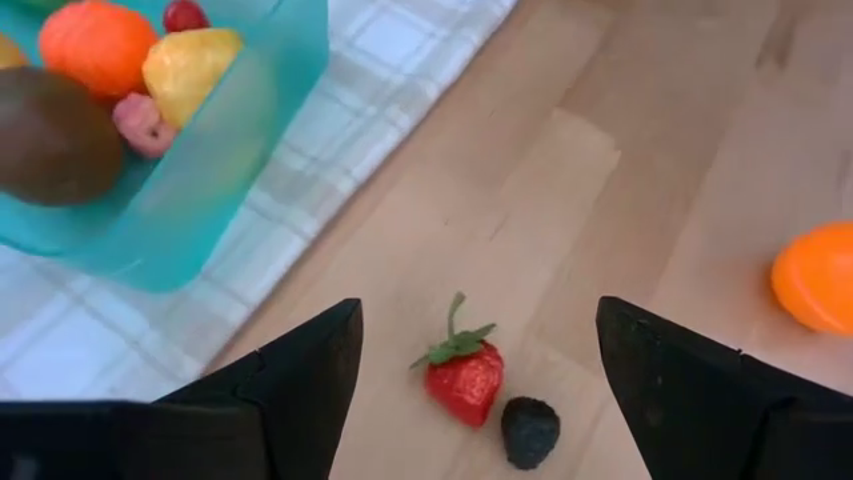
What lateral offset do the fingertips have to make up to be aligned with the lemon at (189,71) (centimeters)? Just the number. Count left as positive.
+11.7
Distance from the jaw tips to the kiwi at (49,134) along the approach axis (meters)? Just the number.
0.080
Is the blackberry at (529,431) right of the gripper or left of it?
right
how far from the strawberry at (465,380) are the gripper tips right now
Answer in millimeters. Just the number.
65
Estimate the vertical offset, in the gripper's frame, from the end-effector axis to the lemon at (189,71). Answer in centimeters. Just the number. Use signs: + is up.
+6.3
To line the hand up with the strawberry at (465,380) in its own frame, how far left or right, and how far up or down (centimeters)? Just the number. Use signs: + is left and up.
[-0.3, -5.0]
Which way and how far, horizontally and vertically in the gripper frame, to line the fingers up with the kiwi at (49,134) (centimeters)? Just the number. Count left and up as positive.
[+16.4, +3.9]
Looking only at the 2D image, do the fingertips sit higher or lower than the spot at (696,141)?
lower
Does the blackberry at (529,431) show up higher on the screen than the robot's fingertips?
no
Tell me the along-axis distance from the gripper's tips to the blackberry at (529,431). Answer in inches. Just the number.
1.5
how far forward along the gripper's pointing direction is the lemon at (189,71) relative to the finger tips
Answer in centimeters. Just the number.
10.7
